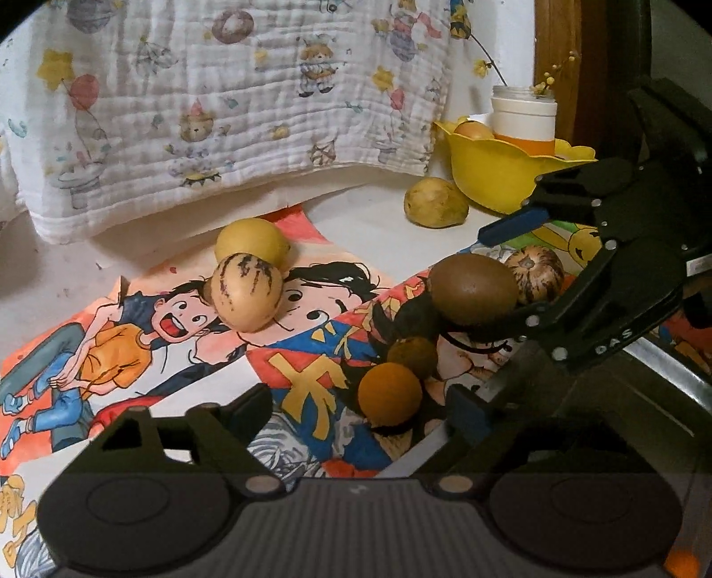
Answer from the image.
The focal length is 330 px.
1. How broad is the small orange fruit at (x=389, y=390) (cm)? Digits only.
3
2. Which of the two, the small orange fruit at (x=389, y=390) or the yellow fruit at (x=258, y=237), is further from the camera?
yellow fruit
